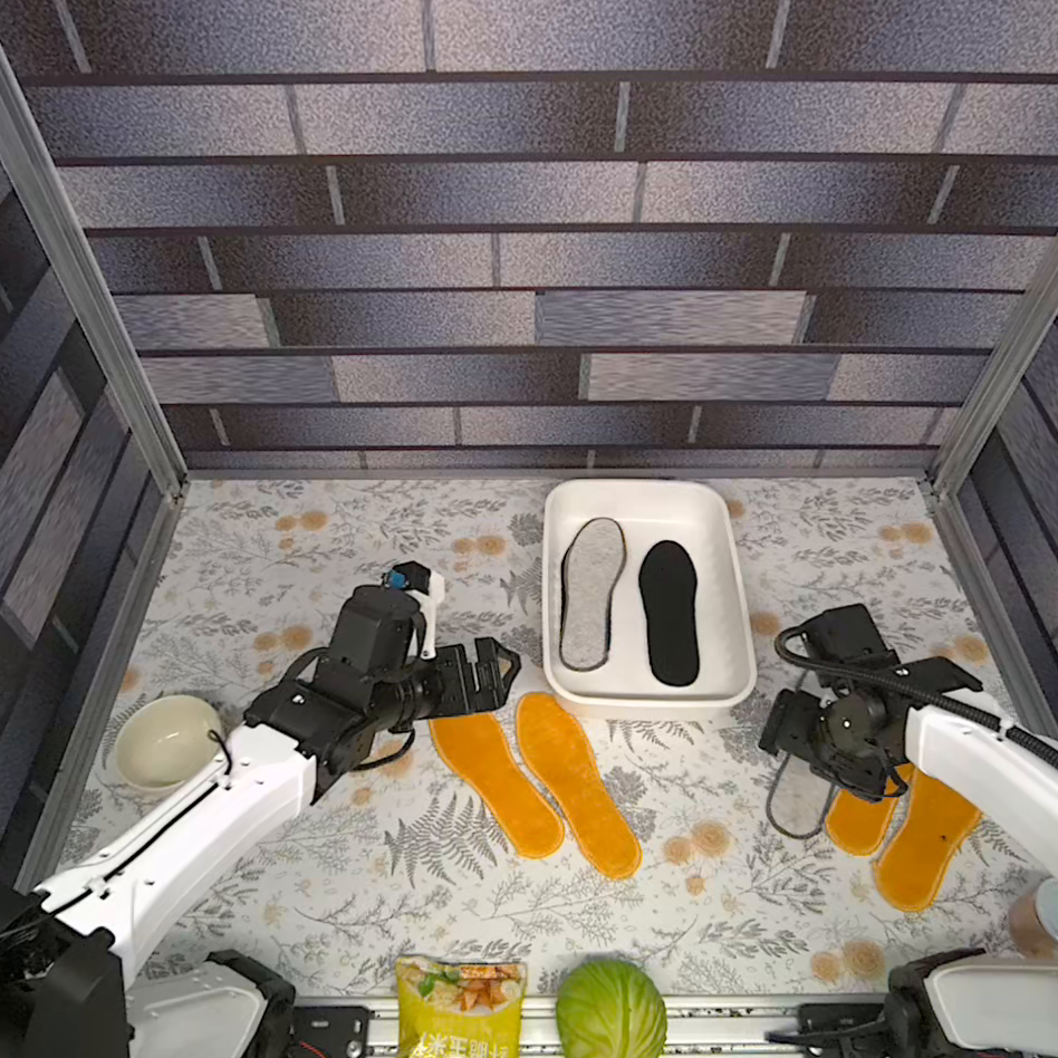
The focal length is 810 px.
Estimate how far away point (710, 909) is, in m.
0.841
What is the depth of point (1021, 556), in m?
1.107
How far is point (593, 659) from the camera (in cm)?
100.7
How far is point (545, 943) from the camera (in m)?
0.820
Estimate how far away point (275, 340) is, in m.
1.094
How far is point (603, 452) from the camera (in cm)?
125.4
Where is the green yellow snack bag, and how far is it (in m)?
(459, 1021), 0.730 m
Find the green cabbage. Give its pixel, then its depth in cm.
(609, 1021), 70.4 cm
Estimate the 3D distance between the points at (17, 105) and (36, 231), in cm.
13.2
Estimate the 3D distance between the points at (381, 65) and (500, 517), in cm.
58.1
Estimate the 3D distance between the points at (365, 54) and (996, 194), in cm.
73.0
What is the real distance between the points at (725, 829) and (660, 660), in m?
0.214
